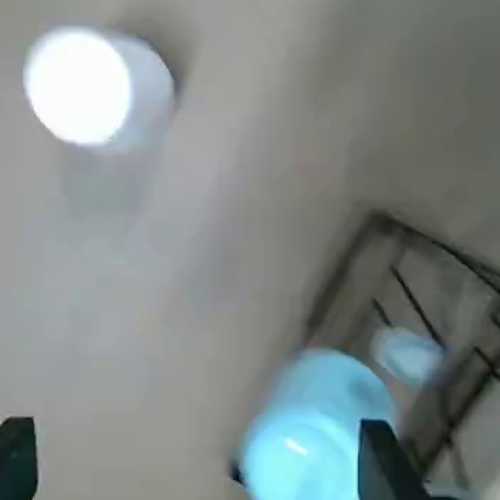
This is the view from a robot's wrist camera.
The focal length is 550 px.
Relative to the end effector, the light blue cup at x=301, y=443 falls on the right.
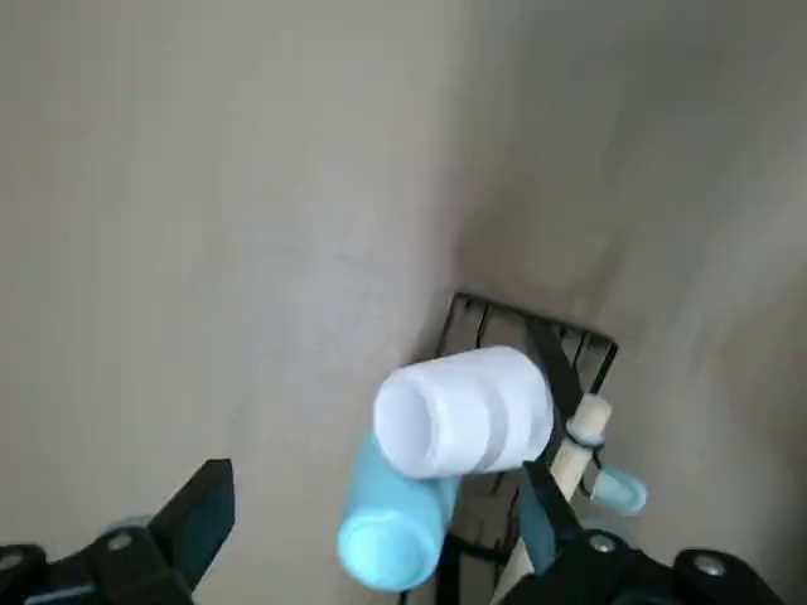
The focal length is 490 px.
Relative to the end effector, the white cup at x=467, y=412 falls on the right.
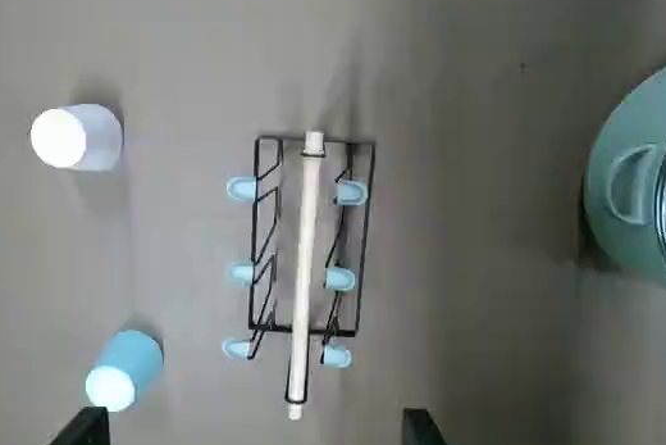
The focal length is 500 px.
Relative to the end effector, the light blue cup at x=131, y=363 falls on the left.
